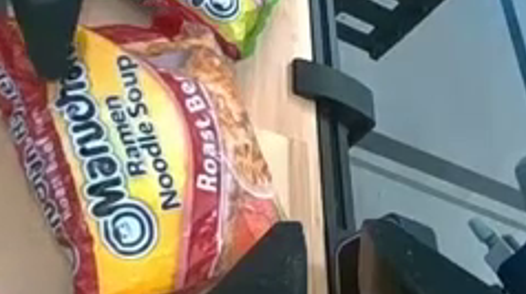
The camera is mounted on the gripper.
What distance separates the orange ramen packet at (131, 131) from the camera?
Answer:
Around 29.1 centimeters
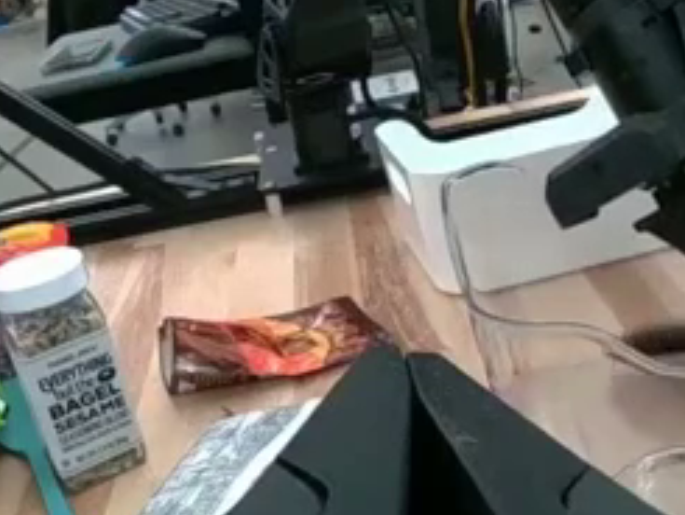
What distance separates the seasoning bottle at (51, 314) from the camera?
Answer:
Around 40.8 centimeters
